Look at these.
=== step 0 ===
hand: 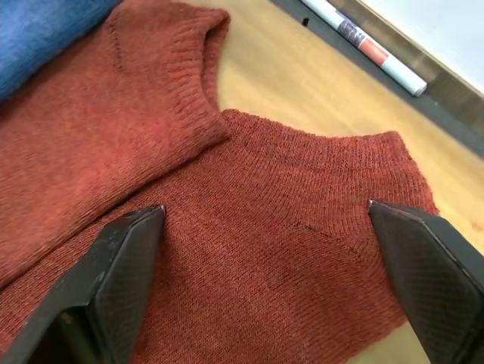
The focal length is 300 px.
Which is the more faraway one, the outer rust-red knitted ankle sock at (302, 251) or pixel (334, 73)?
Looks like pixel (334, 73).
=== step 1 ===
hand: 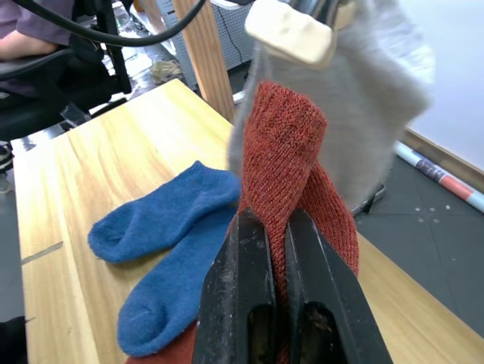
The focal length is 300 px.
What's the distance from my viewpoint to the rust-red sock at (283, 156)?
About 76 mm.
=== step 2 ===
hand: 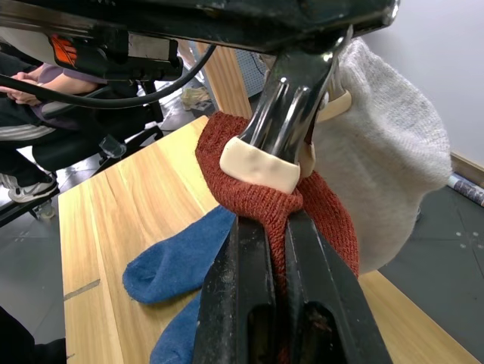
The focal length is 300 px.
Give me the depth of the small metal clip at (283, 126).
About 78 mm.
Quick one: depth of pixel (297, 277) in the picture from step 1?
Its depth is about 61 mm.
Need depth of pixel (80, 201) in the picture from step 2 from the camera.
Somewhere near 466 mm.
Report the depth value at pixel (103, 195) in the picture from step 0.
I'd estimate 96 mm.
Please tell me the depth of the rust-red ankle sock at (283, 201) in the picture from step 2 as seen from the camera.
The camera is 74 mm from the rust-red ankle sock at (283, 201) in the picture from step 2.
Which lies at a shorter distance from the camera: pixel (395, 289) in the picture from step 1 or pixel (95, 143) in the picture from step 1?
Pixel (395, 289) in the picture from step 1 is closer.
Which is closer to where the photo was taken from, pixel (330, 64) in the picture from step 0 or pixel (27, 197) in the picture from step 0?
The closer one is pixel (27, 197) in the picture from step 0.
